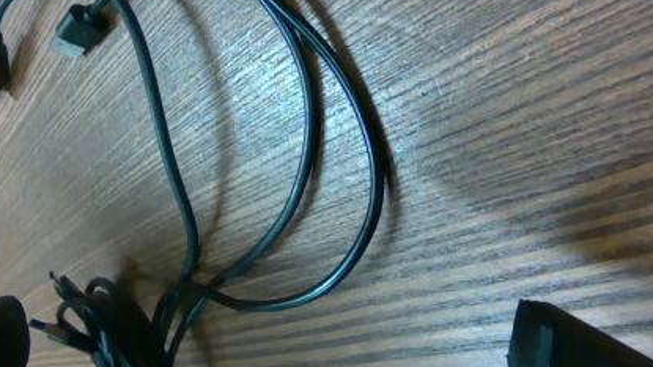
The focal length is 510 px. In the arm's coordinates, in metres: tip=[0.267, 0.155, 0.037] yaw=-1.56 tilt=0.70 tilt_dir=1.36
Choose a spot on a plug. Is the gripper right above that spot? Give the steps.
Plug: at (81, 33)
Spot straight below the gripper: (399, 231)
Error right in the picture ~ -0.138 m
Error up in the picture ~ 0.042 m
Picture right, in the arm's axes = (cos(yaw), sin(yaw)) = (cos(-1.56), sin(-1.56)) = (0.011, -1.000)
Picture up, in the arm's axes = (-sin(yaw), cos(yaw)) = (1.000, 0.011)
Move = error right * picture right + error up * picture up = -0.138 * (0.011, -1.000) + 0.042 * (1.000, 0.011) = (0.040, 0.138) m
New position = tip + move = (0.267, 0.155) + (0.040, 0.138) = (0.307, 0.293) m
Length of the move = sqrt(0.040**2 + 0.138**2) = 0.144 m
Lined up (within 0.02 m)? 0.144 >= 0.02, so no
